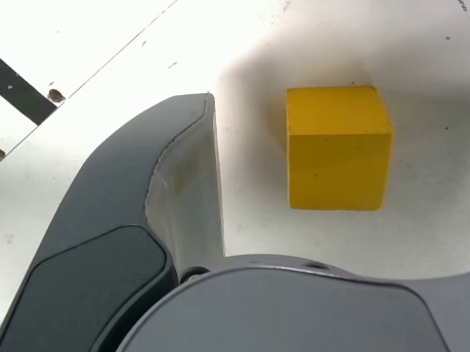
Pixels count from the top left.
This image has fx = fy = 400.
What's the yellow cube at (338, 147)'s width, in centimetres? 4.0 cm wide.
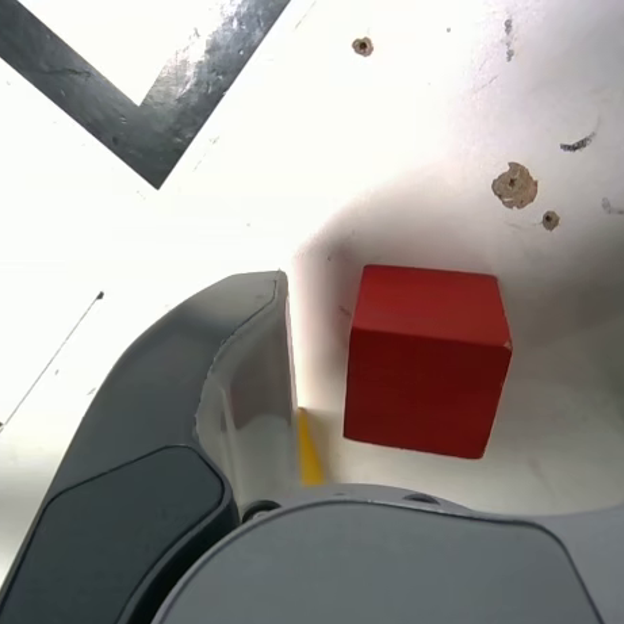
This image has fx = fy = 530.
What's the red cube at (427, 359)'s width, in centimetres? 4.0 cm wide.
